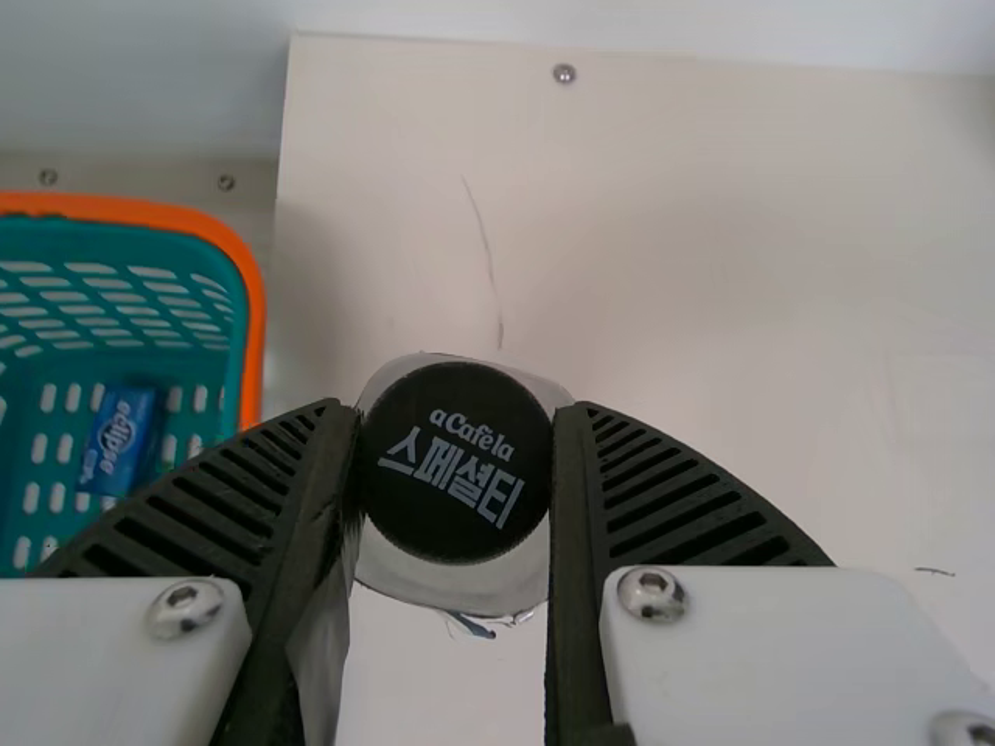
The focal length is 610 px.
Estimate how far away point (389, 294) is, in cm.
33.8
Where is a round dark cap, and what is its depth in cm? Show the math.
Position in the image: (457, 435)
Edge pixels: (454, 362), (454, 563)
Span in the image = 563 − 362 = 201 px
Physical span ≈ 3.7 cm
Depth = focal length × physical span / span in the image = 610 × 3.7 / 201 = 11.2 cm
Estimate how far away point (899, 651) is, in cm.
6.0
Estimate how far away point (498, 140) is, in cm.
36.4
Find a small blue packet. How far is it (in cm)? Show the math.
Position in the image: (122, 431)
Edge pixels: (101, 492), (138, 387)
Span in the image = √((138 − 101)² + (492 − 387)²) = 111 px
Physical span ≈ 7.5 cm
Depth = focal length × physical span / span in the image = 610 × 7.5 / 111 = 41.2 cm
